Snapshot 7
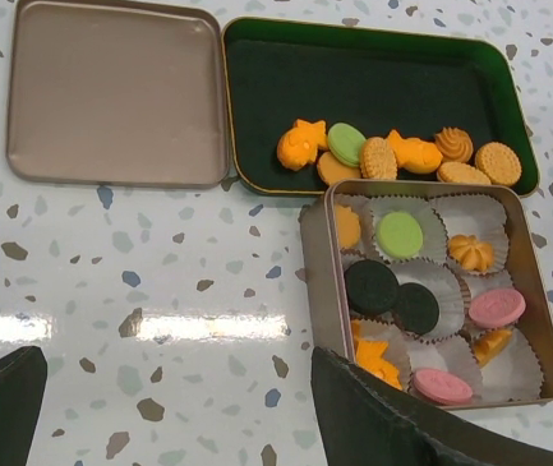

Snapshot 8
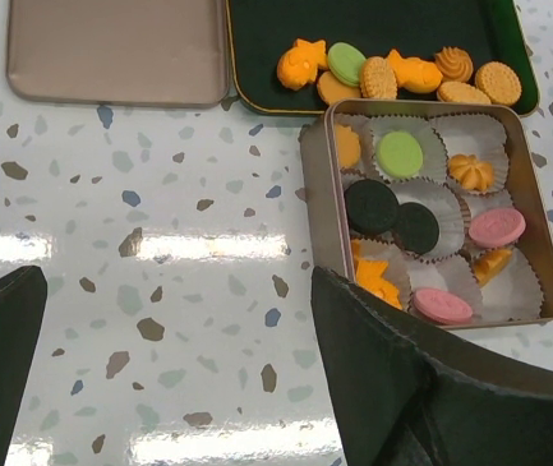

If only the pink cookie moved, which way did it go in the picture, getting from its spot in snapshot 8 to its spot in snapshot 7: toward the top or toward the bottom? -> Toward the bottom
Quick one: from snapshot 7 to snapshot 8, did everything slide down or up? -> Up
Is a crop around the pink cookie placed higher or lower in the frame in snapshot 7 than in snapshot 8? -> Lower
